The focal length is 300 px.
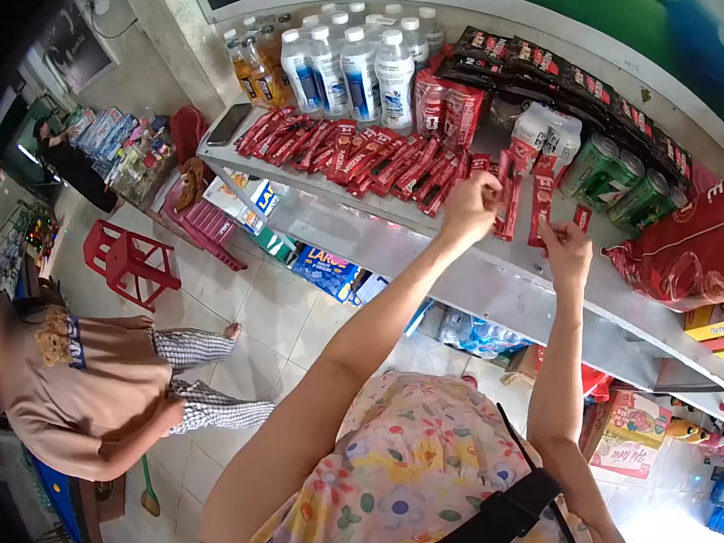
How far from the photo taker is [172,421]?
2.153 ft

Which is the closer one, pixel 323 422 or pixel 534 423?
pixel 323 422

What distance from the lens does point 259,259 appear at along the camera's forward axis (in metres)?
1.616

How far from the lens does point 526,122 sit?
0.361 metres

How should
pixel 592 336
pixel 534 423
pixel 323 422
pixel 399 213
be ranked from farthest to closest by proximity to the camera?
pixel 592 336
pixel 399 213
pixel 534 423
pixel 323 422

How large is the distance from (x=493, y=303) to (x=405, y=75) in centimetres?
68.3

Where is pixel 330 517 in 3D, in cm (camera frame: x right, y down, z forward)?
(-2.8, 15.8, 14.2)

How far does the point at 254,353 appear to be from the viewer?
1544 millimetres

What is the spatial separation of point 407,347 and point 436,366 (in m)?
0.162

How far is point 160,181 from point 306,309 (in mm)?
1081

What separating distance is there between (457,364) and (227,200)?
120.8 cm

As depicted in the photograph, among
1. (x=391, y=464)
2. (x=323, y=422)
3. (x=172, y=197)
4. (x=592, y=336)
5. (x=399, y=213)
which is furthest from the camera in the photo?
(x=172, y=197)

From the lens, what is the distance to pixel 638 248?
1.096 ft

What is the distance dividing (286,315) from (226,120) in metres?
1.096

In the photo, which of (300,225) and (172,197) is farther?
(172,197)

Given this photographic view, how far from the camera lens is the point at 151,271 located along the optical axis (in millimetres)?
1672

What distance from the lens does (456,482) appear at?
18.0 centimetres

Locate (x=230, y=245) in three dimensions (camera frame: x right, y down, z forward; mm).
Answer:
(-778, -162, 1601)

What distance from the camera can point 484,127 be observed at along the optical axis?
0.526 metres

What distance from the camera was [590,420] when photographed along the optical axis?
0.945m

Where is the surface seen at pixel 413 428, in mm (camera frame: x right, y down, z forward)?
(42, 138, 230)

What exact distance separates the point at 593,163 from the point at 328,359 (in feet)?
1.600

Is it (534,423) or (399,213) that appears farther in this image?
(399,213)
